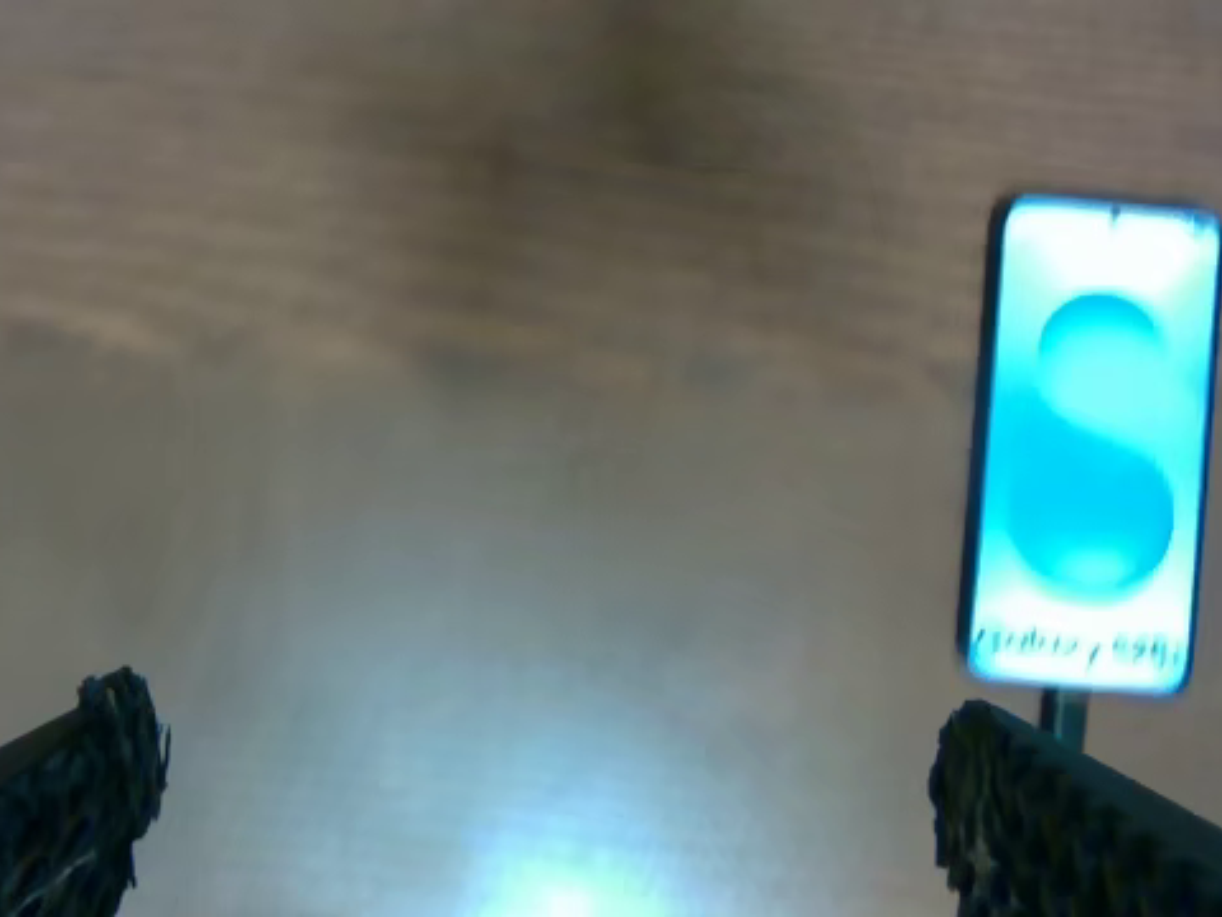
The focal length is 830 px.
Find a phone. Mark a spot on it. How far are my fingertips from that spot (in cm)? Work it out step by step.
Where the fingertips would meet: pixel (540, 752), depth ~ 9.5 cm
Phone: pixel (1083, 548), depth ~ 26.6 cm
Forward = object depth - fingertip depth = 26.6 - 9.5 = 17.1 cm
Right of the fingertips ~ 17.4 cm
Down from the fingertips ~ -0.5 cm
Distance = sqrt(forward**2 + right**2 + down**2) = sqrt(17.1**2 + 17.4**2 + (-0.5)**2) = 24.4 cm
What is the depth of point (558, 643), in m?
0.269
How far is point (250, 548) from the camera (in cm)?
26.6
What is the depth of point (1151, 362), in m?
0.267
